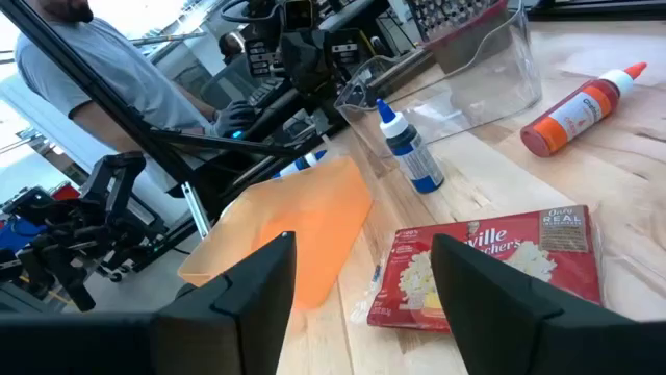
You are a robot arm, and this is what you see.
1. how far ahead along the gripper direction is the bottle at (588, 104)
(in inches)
8.6 in
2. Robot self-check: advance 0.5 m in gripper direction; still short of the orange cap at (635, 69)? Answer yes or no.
no
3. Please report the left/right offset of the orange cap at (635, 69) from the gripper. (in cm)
26.8 cm to the right
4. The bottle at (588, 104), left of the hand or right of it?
right
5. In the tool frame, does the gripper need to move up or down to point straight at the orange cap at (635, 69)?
up
